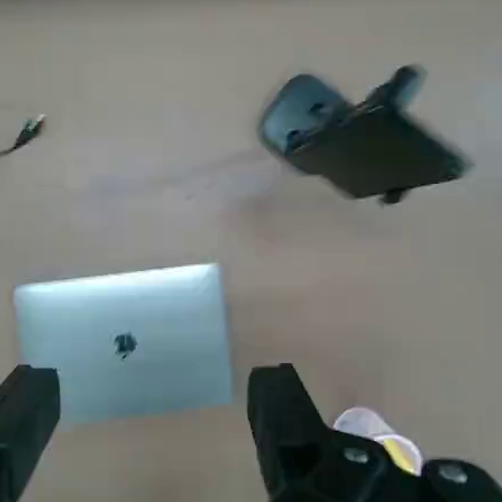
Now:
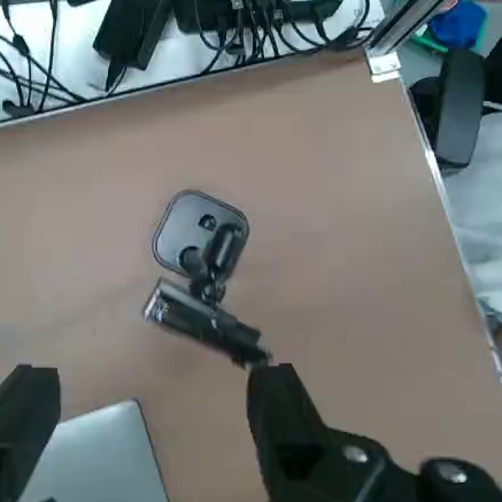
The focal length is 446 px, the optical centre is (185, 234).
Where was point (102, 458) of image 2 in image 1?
[179, 309]
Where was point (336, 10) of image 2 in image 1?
out of view
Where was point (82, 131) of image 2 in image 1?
out of view
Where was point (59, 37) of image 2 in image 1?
out of view
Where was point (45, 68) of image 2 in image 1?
out of view
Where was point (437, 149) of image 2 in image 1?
out of view
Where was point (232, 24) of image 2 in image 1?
out of view
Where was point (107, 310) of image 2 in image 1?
[206, 177]
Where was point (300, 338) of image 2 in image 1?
[381, 240]
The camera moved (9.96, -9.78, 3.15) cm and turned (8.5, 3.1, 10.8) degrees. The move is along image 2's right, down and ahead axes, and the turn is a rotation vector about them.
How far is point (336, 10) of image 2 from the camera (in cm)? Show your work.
In image 1: out of view, so can't triangulate
Estimated depth ~ 72.2 cm
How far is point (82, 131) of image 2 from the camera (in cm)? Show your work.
In image 1: out of view, so can't triangulate
Estimated depth ~ 67.2 cm
